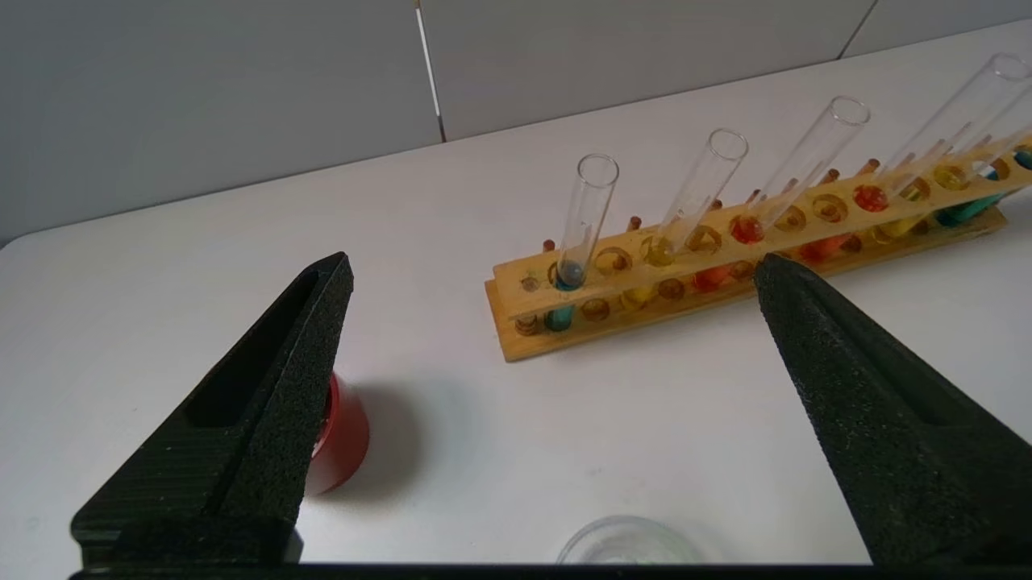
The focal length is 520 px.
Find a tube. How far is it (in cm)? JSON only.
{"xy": [843, 118], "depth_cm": 23.6}
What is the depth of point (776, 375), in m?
0.374
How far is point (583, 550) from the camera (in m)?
0.324
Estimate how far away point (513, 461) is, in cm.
35.0
